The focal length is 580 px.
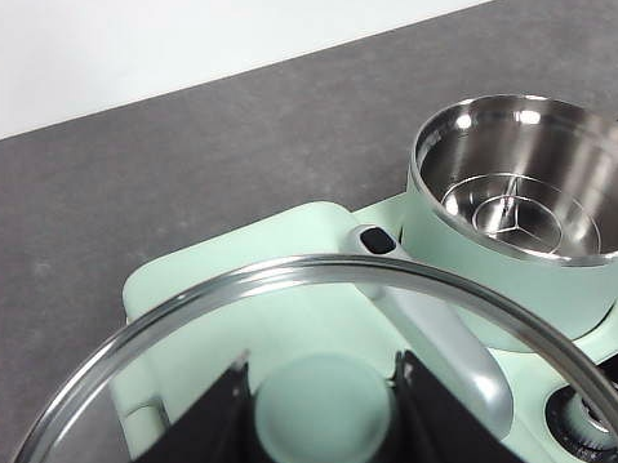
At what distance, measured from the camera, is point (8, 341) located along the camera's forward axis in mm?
448

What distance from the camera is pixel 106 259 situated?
19.84 inches

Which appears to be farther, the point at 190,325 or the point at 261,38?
the point at 261,38

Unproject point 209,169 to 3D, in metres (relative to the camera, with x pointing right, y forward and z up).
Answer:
(-0.098, 0.582, 0.061)

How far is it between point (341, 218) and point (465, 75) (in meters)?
0.369

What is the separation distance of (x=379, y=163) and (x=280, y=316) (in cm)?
27.7

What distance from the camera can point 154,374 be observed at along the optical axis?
0.336 m

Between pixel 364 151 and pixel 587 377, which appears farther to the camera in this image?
pixel 364 151

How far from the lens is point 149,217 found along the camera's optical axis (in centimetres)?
53.9

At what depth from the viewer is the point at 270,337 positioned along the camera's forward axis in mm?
343

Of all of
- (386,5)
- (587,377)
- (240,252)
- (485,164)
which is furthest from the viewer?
(386,5)

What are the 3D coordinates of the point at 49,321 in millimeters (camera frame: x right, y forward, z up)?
(-201, 461, -70)

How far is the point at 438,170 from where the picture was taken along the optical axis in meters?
0.401

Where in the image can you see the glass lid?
(339, 281)

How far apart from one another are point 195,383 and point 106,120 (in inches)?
16.11

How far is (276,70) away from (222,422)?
655mm

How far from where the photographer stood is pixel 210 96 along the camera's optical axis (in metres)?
0.672

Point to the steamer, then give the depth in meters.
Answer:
(539, 216), 0.420 meters

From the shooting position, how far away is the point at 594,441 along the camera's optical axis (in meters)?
0.322
